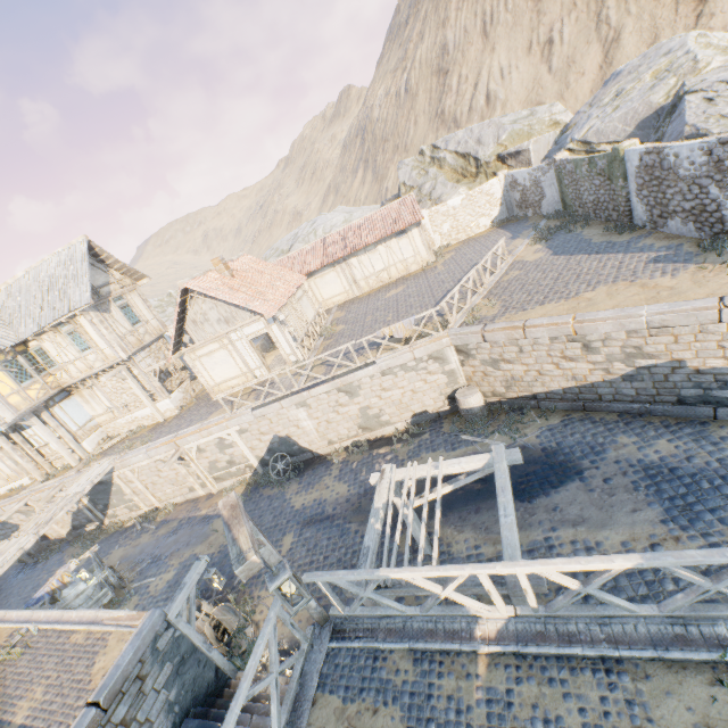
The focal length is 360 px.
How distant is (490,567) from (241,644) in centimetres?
931

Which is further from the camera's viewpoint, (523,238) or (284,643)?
(523,238)

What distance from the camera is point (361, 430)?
16094mm

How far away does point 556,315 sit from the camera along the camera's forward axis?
458 inches

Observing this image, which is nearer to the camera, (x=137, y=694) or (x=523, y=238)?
(x=137, y=694)

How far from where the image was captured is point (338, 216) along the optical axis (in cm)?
3922

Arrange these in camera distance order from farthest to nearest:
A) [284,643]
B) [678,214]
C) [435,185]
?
[435,185]
[678,214]
[284,643]

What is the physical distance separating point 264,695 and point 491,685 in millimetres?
6467

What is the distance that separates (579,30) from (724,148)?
43373 mm

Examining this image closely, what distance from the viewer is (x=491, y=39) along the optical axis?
47375 millimetres

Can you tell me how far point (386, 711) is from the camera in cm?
479

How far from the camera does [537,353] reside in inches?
476

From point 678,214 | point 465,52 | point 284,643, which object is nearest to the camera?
point 284,643

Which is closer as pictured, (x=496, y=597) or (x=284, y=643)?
(x=496, y=597)

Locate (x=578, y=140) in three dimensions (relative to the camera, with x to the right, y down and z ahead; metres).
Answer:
(11.65, -12.15, 19.78)

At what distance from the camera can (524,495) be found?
1045 cm

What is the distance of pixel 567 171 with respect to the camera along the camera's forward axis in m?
19.0

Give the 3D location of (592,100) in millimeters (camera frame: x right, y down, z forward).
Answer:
(14617, -16876, 23328)

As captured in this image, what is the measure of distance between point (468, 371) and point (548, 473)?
190 inches

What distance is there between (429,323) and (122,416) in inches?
728

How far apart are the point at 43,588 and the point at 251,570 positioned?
12.5 m

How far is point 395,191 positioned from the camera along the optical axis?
2163 inches

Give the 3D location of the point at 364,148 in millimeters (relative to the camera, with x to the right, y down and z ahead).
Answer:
(109, -41268, 69688)
